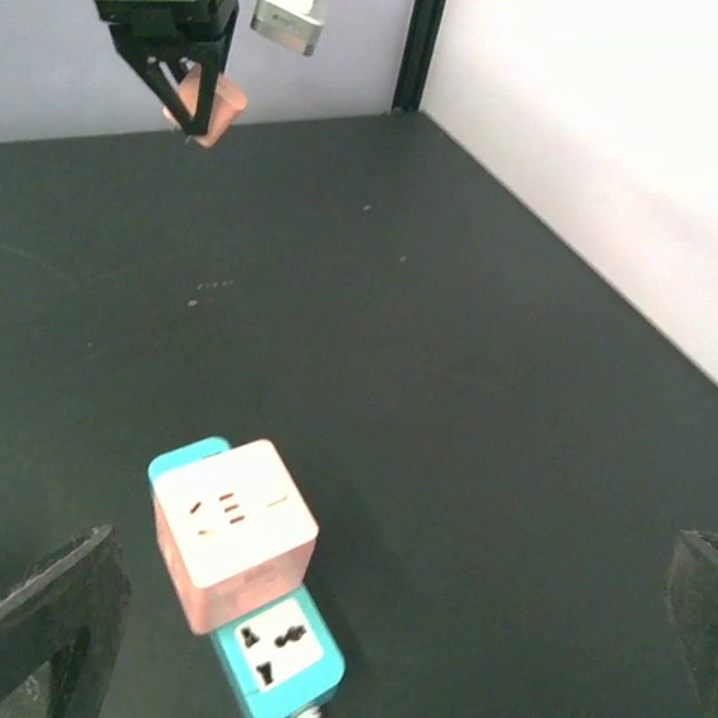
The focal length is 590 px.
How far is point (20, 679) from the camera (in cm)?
7.5
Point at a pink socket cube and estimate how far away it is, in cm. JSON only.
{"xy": [238, 530], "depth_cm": 25.9}
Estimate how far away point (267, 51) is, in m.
0.674
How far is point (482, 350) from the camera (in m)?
0.500
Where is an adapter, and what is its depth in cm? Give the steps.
Location: (290, 23)
Edges: (252, 28), (322, 28)
Apparent span = 322 - 252 = 70 px
Actual span ~ 4.4 cm
Distance = focal length * actual span / apparent span = 590 * 4.4 / 70 = 37.1 cm
